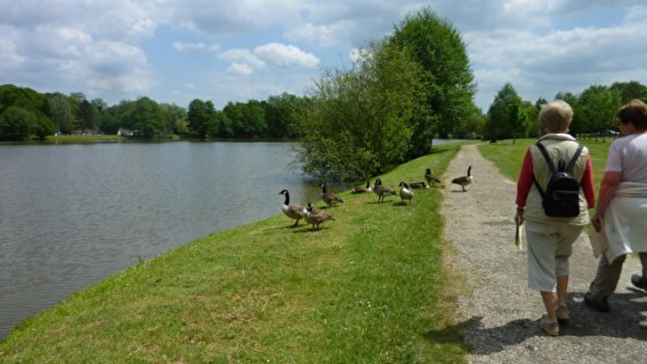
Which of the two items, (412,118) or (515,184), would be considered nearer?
(515,184)

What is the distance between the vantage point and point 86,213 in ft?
81.0

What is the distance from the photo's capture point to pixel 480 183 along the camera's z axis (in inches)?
886

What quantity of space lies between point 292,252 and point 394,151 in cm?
2792

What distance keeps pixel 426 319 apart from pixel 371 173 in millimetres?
30630

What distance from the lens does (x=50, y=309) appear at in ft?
36.8

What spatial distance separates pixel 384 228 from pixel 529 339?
728 centimetres

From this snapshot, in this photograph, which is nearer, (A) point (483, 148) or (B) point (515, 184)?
(B) point (515, 184)

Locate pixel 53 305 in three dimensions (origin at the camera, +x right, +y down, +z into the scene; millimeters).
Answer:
(-6905, 3155, 11875)

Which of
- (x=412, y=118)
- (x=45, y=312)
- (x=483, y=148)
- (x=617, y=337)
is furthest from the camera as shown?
(x=483, y=148)

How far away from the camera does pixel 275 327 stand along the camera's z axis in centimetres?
672

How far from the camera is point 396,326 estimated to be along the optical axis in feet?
20.6

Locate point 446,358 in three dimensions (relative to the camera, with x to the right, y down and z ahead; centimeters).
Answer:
(139, 200, 525)

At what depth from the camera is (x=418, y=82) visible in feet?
140

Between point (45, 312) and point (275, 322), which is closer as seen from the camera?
point (275, 322)

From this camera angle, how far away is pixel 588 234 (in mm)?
6590

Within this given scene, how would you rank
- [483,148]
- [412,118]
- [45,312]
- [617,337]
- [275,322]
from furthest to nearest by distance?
[483,148], [412,118], [45,312], [275,322], [617,337]

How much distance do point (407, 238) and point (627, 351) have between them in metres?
6.36

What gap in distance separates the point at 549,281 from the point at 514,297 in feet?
5.53

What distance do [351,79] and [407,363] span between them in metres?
32.7

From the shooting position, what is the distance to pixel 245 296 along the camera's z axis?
811 centimetres

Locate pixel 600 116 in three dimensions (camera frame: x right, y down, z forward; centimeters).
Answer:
(4322, -1020, 7238)

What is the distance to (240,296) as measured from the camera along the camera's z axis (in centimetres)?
813
